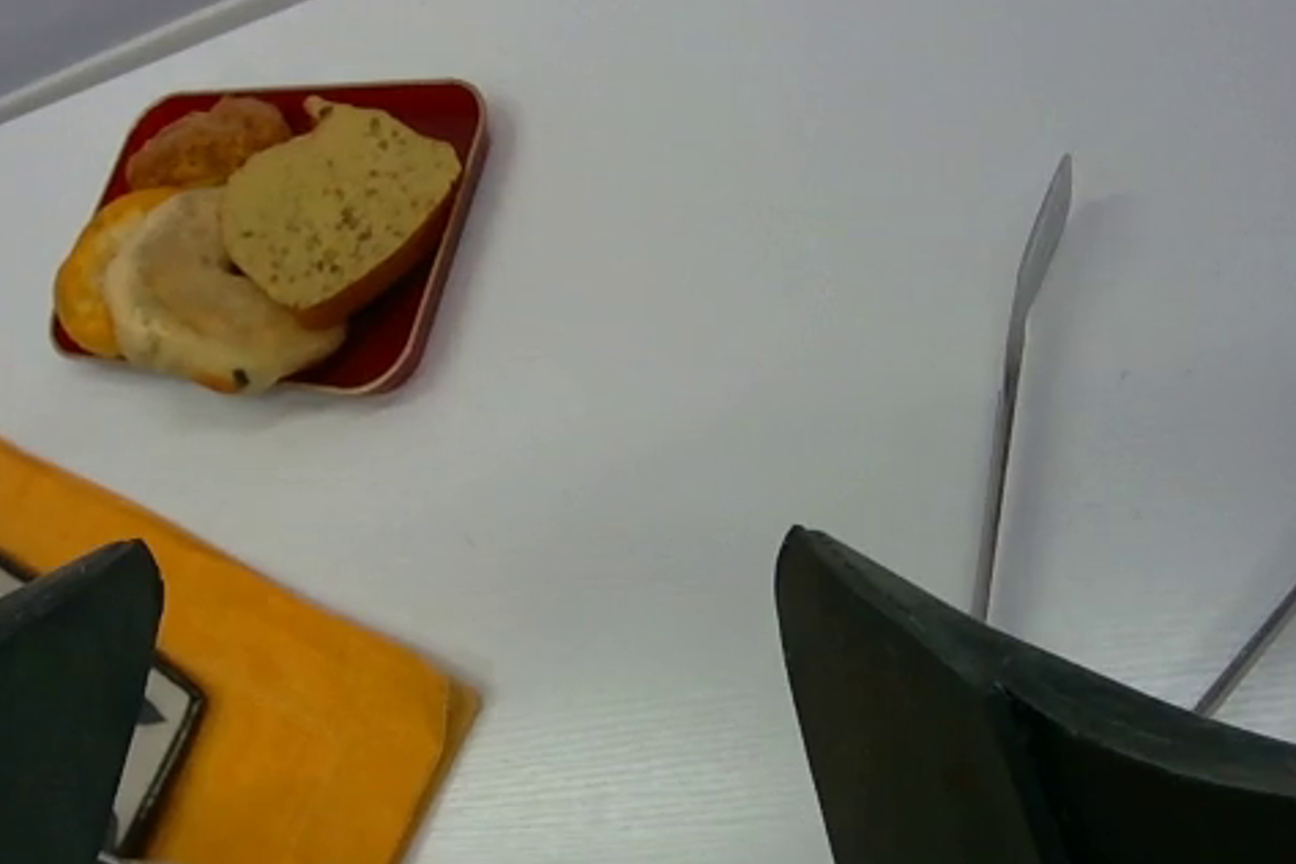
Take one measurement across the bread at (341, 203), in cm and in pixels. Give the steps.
True span ~ 8.4 cm
Edge pixels: (283, 145), (407, 269)
Span in pixels = sqrt((407 - 283)**2 + (269 - 145)**2) = 175 px
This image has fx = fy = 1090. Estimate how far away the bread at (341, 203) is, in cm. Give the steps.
Distance from the camera = focal length * true span / span in pixels = 1090 * 8.4 / 175 = 52.3 cm
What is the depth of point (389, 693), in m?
0.427
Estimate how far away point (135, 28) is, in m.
0.698
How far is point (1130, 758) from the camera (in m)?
0.072
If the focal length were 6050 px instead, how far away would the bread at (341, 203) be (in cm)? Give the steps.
Distance from the camera = focal length * true span / span in pixels = 6050 * 8.4 / 175 = 290.4 cm
